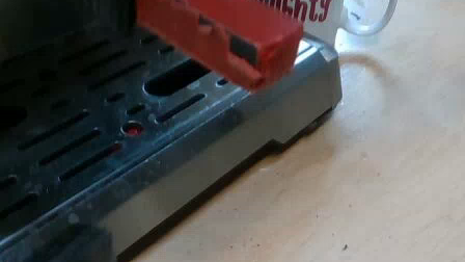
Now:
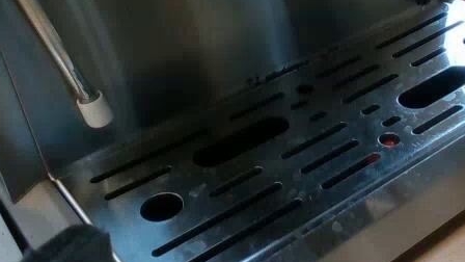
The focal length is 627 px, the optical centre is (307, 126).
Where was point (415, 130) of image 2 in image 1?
[159, 118]
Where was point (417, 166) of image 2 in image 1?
[157, 155]
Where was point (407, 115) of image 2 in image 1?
[152, 103]
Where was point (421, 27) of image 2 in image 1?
hidden
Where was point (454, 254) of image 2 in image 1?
[195, 229]
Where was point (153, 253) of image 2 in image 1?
out of view
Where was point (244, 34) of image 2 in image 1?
out of view
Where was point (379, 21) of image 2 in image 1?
hidden
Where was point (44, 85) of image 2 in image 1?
out of view
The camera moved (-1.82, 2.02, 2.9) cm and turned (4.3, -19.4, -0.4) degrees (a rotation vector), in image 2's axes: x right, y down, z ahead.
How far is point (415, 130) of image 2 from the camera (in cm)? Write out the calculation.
In image 1: (159, 118)
Lens distortion: small
Corrected for the turn = (159, 118) rotated by (-4.3, 19.4, 0.4) degrees = (374, 165)
Parallax in x = 374 - 415 = -41 px
Pixels from centre = 374 - 307 = 67 px
Depth = (focal length * move right - pixels from centre * move ahead) / parallax = (627 * (-1.82) - 67 * 2.9) / (-41) = (-1141.14 - 194.3) / (-41) = -1335.44 / (-41) = 32.6 cm
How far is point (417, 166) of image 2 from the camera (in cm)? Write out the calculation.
In image 1: (157, 155)
Lens distortion: small
Corrected for the turn = (157, 155) rotated by (-4.3, 19.4, 0.4) degrees = (372, 201)
Parallax in x = 372 - 417 = -45 px
Pixels from centre = 372 - 307 = 65 px
Depth = (focal length * move right - pixels from centre * move ahead) / parallax = (627 * (-1.82) - 65 * 2.9) / (-45) = (-1141.14 - 188.5) / (-45) = -1329.64 / (-45) = 29.5 cm
